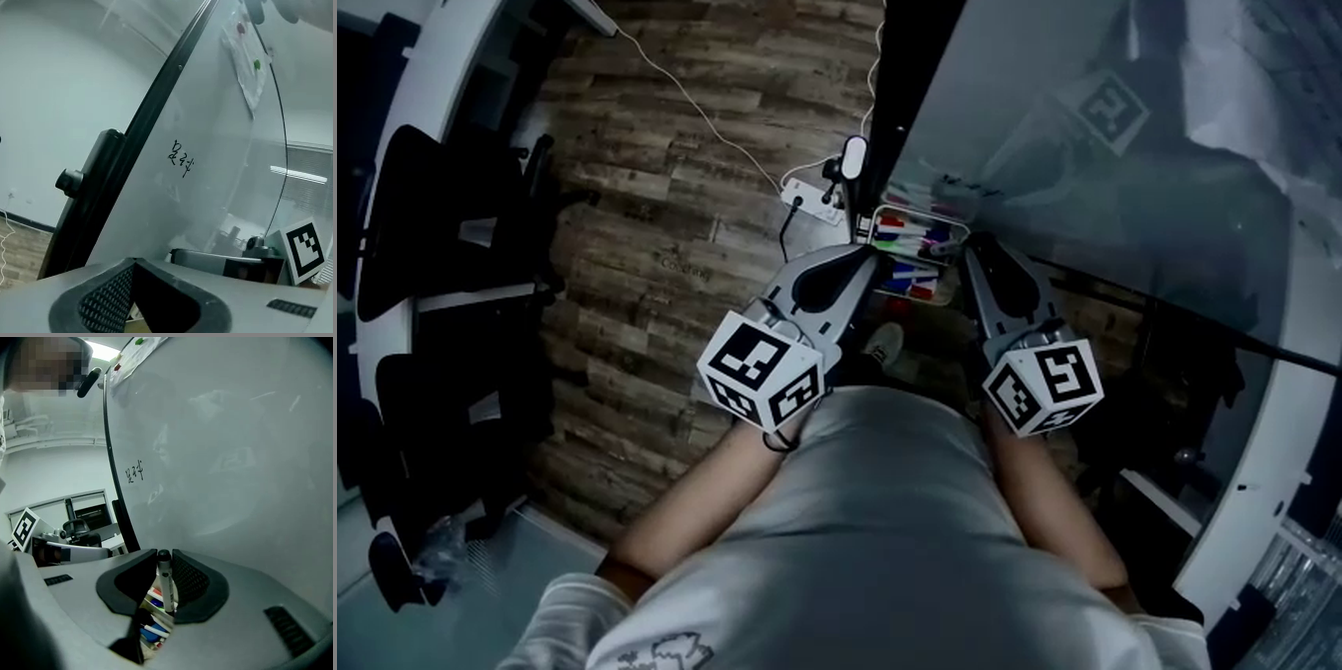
In this image, the depth of the spot at [42, 185] is roughly 147 cm.
The spot at [166, 276] lies at roughly 8 cm from the camera.
The camera sees the spot at [24, 157] at a depth of 129 cm.
The distance from the spot at [30, 193] to the spot at [166, 276] is 213 cm.
The camera's distance to the spot at [119, 240] comes out to 14 cm.
